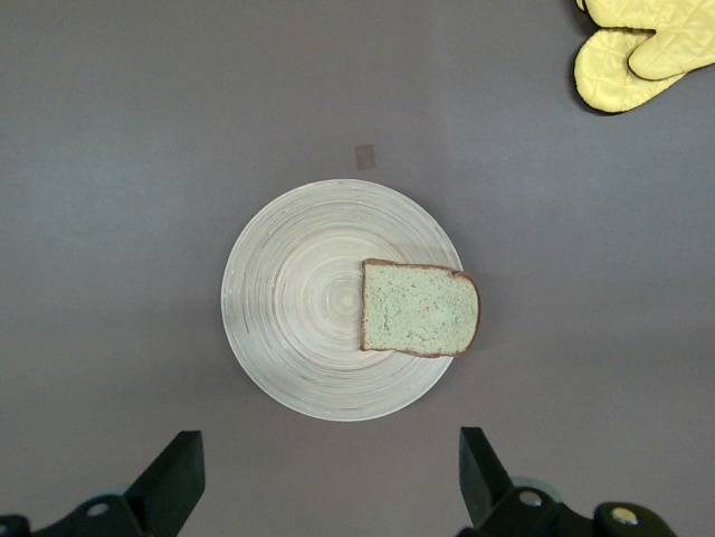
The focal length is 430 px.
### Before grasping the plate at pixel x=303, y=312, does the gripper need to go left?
yes

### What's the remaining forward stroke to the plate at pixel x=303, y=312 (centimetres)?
40 cm

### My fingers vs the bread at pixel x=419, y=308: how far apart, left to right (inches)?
3 in to the right

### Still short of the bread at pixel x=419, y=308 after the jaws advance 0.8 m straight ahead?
no

